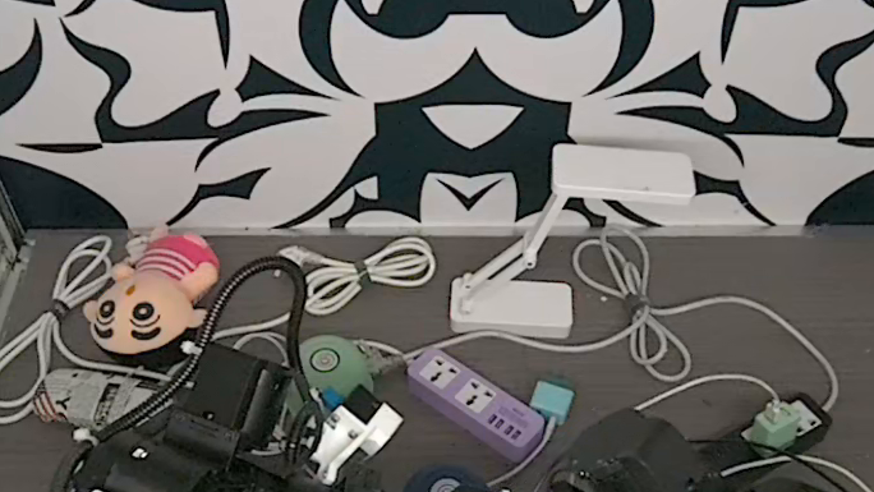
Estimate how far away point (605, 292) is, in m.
1.158
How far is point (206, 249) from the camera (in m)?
1.125
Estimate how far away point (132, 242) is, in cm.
116.5
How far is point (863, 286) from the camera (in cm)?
119.7
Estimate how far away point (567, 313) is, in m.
1.117
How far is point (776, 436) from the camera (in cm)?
96.3
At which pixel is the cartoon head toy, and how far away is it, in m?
(161, 283), 1.068 m
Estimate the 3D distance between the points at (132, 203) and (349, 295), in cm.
31.9
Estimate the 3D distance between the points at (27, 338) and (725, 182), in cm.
85.9
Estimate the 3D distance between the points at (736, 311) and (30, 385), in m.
0.794
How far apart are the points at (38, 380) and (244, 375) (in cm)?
52.8
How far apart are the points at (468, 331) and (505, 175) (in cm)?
21.9
